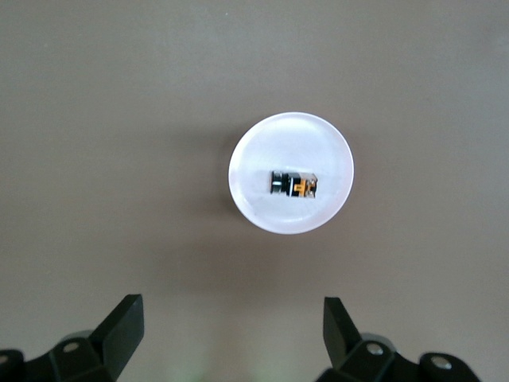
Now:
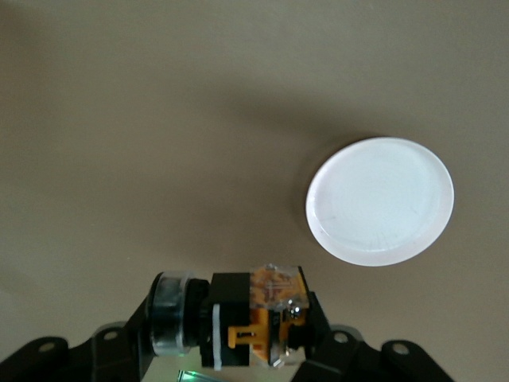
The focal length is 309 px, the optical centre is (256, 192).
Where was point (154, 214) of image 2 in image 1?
[104, 244]
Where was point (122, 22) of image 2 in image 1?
[24, 80]
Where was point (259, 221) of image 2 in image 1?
[199, 221]
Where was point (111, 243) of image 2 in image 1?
[72, 284]
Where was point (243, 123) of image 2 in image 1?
[156, 138]
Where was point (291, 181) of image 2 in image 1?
[214, 176]
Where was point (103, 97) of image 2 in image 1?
[26, 150]
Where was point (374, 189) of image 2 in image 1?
[286, 163]
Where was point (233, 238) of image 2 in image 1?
[182, 244]
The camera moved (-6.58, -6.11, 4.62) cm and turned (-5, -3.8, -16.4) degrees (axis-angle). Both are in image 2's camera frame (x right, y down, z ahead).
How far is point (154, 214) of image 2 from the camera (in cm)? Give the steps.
Same point in image 1: (104, 244)
Lens distortion: small
With the camera's turn undone = (104, 244) rotated by (5, 3.8, 16.4) degrees = (125, 175)
Disparity in y = 175 - 214 = -39 px
Pixels from centre = 175 - 192 = -17 px
Depth = (focal length * move down - pixels from centre * move ahead) / disparity = (309 * (-6.11) - (-17) * 4.62) / (-39) = (-1887.99 - (-78.54)) / (-39) = -1809.45 / (-39) = 46.4 cm
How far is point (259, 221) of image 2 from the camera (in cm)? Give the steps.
Same point in image 1: (199, 221)
Lens distortion: small
With the camera's turn undone = (199, 221) rotated by (5, 3.8, 16.4) degrees = (218, 180)
Disparity in x = 218 - 259 = -41 px
Pixels from centre = 218 - 256 = -38 px
Depth = (focal length * move right - pixels from centre * move ahead) / disparity = (309 * (-6.58) - (-38) * 4.62) / (-41) = (-2033.22 - (-175.56)) / (-41) = -1857.66 / (-41) = 45.3 cm
